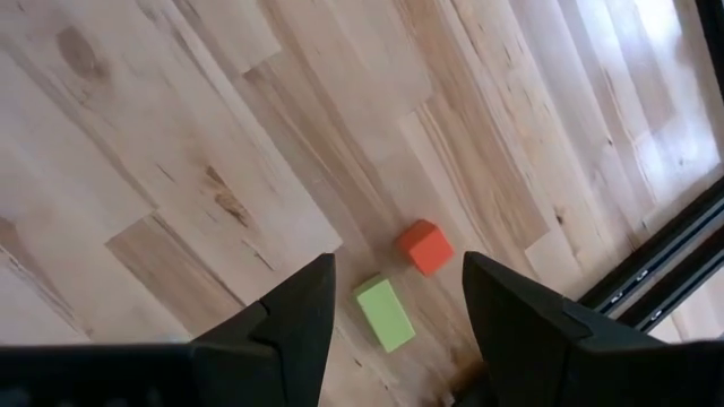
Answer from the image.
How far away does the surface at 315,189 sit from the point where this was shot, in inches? Roughly 11.0 inches.
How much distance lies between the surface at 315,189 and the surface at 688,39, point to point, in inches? About 15.2 inches.
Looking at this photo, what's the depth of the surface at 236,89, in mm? 253 millimetres from the camera.
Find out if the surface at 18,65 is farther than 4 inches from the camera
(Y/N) Y
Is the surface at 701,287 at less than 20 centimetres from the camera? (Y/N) N
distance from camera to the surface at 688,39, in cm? I'd estimate 35.3 centimetres.
